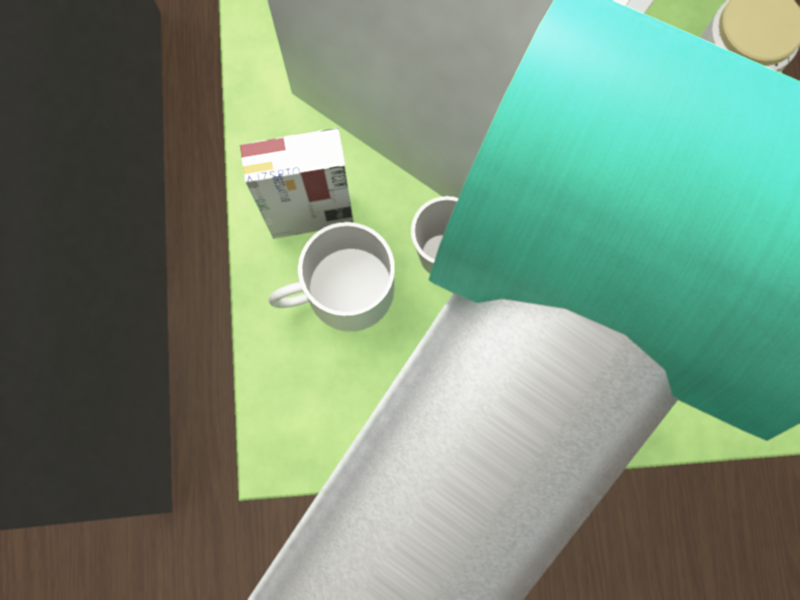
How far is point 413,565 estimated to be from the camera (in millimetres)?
282

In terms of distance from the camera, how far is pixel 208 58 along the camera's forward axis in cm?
169.6

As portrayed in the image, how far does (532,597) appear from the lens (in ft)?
4.868

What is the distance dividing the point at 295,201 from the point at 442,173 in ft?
0.503

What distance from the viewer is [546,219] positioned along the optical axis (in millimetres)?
243

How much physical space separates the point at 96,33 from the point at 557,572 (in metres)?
1.150

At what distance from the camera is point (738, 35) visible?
844 millimetres

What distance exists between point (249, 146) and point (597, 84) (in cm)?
55.0

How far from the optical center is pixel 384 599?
286 mm

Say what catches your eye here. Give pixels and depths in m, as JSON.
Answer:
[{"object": "box", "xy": [298, 182], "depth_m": 0.769}]

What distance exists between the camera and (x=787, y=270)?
0.765 feet

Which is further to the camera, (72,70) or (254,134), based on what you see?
(72,70)

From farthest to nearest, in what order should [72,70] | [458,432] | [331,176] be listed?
[72,70] > [331,176] > [458,432]

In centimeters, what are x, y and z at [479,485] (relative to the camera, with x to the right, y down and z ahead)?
(2.5, 5.9, 27.3)

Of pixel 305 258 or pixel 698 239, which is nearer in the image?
pixel 698 239

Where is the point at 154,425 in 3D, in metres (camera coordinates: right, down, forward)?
(-0.409, 0.209, 1.438)

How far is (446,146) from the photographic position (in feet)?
2.612

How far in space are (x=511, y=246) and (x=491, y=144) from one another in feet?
0.100
